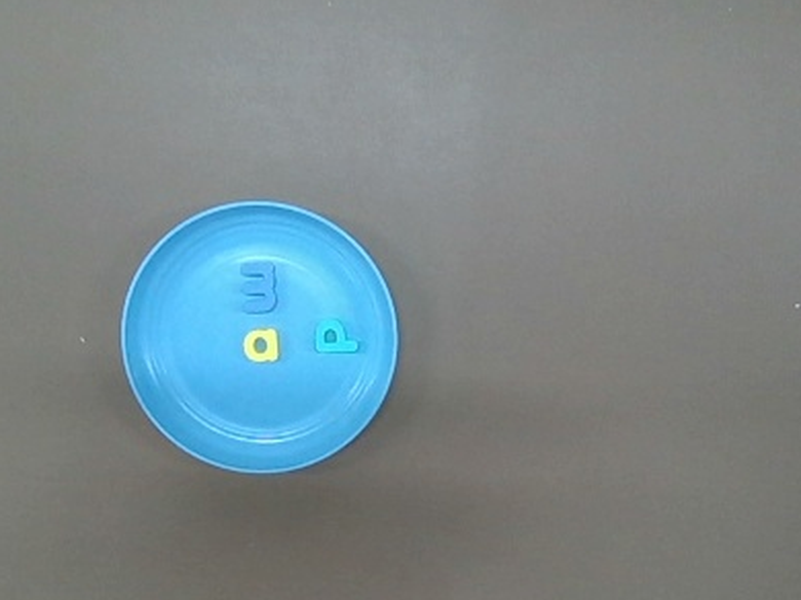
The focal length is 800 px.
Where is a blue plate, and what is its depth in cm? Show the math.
Position in the image: (257, 315)
Endpoints: (122, 336), (397, 336)
Apparent size = 397 − 122 = 275 px
Physical size ≈ 19.8 cm
Depth = focal length × physical size ÷ apparent size = 800 × 19.8 ÷ 275 = 57.6 cm
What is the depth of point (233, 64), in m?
0.57
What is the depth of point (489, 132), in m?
0.58
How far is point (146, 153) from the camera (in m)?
0.57
